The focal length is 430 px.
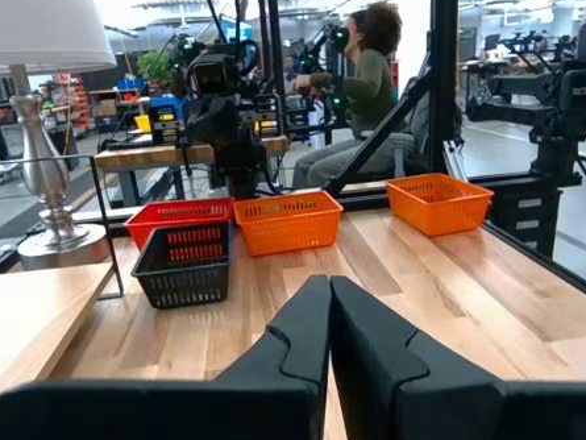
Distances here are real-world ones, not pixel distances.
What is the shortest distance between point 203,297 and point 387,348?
1.507 ft

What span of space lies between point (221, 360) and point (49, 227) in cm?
40.0

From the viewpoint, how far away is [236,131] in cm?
63.3

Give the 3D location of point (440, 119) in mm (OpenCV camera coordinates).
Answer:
(264, -180, 760)

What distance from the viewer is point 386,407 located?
61 millimetres

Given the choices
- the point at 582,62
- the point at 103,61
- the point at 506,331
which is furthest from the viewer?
the point at 582,62

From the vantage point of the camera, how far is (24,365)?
1.196ft

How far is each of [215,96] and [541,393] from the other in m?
0.649

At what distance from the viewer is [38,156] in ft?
1.973

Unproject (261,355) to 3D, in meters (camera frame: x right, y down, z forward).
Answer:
(-0.005, 0.020, 0.064)

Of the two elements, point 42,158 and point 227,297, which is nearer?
point 227,297

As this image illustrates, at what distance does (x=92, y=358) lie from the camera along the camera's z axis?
1.399 feet

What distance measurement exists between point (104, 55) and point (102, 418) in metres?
0.659

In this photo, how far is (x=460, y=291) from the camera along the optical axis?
489mm

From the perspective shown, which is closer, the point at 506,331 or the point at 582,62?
the point at 506,331

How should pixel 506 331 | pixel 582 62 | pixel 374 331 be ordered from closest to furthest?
1. pixel 374 331
2. pixel 506 331
3. pixel 582 62

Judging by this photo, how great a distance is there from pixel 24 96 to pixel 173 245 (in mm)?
287

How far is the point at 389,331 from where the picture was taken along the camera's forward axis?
0.235 feet

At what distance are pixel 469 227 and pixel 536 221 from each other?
0.267 metres

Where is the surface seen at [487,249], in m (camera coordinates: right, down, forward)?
(0.272, 0.041, 0.591)

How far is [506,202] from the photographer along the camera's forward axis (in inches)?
31.85

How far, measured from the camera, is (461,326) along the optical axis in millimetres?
428
